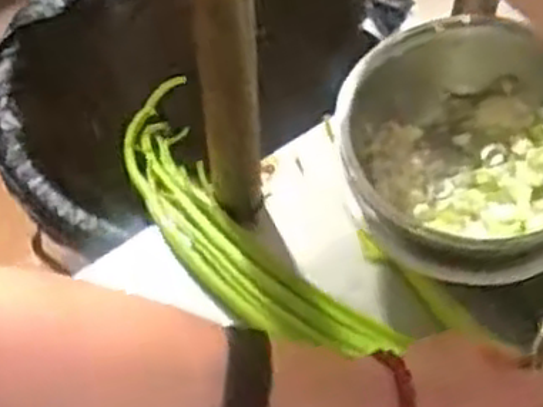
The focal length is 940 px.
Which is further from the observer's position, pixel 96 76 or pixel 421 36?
pixel 96 76

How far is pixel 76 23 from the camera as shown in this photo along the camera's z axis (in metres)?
1.184

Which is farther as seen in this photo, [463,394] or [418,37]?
[418,37]

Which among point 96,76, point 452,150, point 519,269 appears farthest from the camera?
point 96,76

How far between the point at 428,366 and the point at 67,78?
0.864 metres

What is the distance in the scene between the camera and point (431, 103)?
75.7cm

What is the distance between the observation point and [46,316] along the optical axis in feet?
1.272

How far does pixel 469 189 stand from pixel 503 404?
25.0 centimetres

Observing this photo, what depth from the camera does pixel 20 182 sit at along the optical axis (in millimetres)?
1019

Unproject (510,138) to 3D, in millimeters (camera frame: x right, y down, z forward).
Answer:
(186, -50, 717)

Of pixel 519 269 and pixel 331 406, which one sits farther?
pixel 519 269

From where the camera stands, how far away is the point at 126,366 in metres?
0.406

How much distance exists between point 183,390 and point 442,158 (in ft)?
1.220

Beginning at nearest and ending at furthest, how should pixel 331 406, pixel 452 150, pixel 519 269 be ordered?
pixel 331 406, pixel 519 269, pixel 452 150

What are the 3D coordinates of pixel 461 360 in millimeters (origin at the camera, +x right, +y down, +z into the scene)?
(100, 83, 489)

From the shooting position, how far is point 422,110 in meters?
0.761

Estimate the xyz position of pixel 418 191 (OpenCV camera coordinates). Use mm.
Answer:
(111, -9, 703)

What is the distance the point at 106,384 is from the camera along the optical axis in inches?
16.07

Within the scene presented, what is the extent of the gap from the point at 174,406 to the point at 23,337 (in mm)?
80

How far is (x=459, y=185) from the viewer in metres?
0.711

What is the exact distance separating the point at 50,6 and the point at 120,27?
9.7 cm

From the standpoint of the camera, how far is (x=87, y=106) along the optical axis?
4.185ft

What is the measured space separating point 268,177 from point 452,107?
162mm
